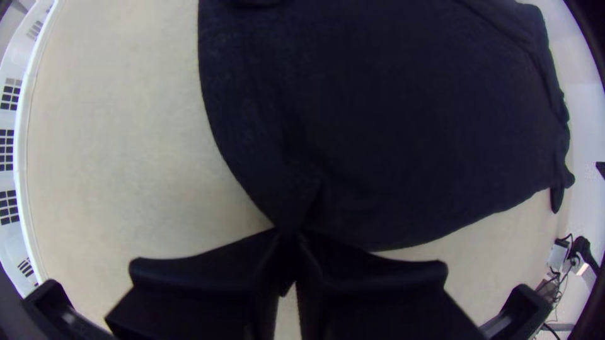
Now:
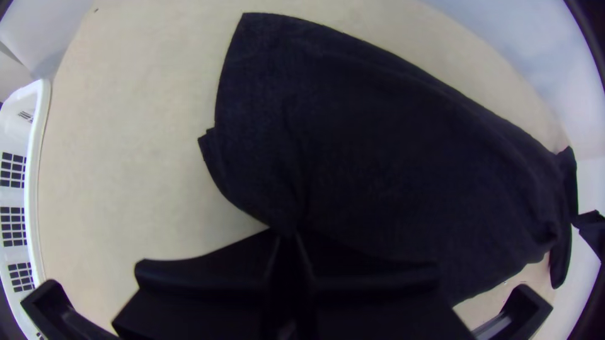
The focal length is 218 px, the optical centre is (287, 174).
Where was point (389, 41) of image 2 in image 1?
out of view
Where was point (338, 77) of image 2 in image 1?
out of view
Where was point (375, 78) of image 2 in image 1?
out of view
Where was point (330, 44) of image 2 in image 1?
out of view
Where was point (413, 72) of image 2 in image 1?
out of view
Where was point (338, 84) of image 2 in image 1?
out of view
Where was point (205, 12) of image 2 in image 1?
out of view
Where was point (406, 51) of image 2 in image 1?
out of view
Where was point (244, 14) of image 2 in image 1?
out of view
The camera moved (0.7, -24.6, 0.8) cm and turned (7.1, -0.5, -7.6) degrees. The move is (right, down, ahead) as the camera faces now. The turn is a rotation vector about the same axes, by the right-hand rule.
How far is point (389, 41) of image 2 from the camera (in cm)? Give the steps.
In image 1: out of view, so can't triangulate
Estimated depth ≈ 11.0 cm
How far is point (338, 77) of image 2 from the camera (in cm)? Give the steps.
In image 1: out of view, so can't triangulate
Estimated depth ≈ 11.0 cm
